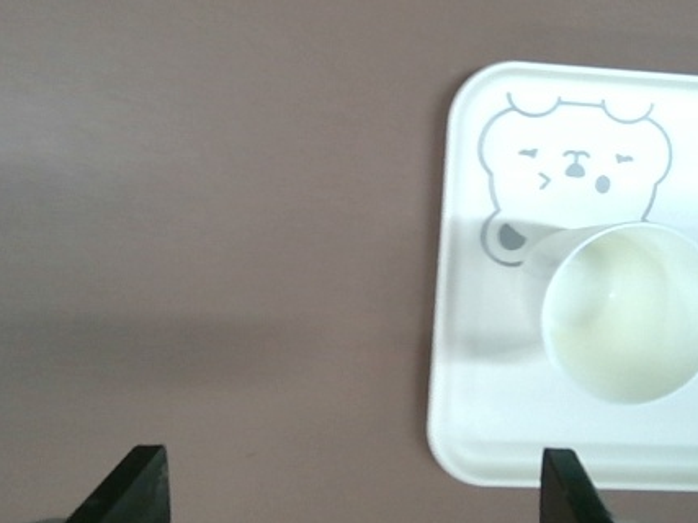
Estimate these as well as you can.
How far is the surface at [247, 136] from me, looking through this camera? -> 327 millimeters
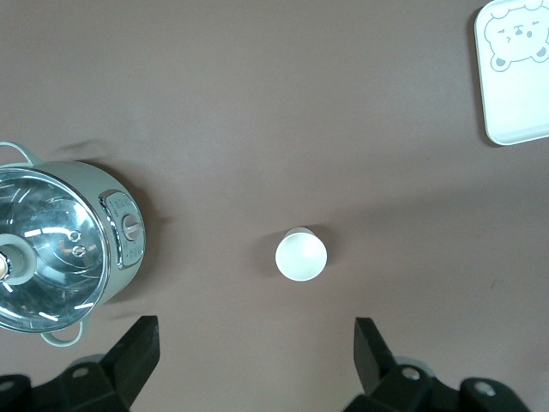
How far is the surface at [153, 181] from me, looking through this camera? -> 576 millimeters
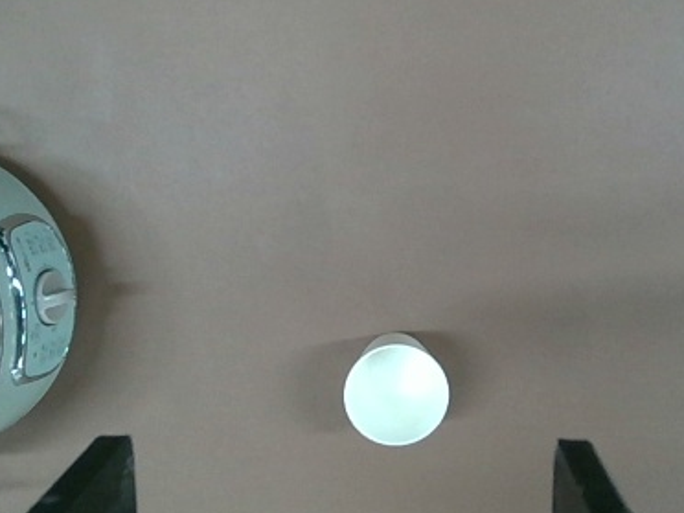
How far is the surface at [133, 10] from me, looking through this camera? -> 591 millimeters
